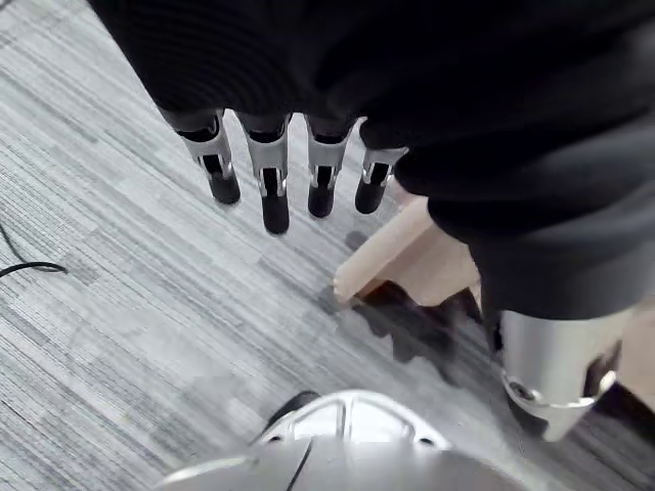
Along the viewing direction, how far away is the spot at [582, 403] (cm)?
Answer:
10.3 cm
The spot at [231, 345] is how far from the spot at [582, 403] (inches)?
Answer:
20.1 in
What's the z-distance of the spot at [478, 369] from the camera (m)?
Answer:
0.610 m
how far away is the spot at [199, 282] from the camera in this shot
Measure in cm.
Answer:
55.3 cm
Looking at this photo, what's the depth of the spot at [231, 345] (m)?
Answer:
0.530 m
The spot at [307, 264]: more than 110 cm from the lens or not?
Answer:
no
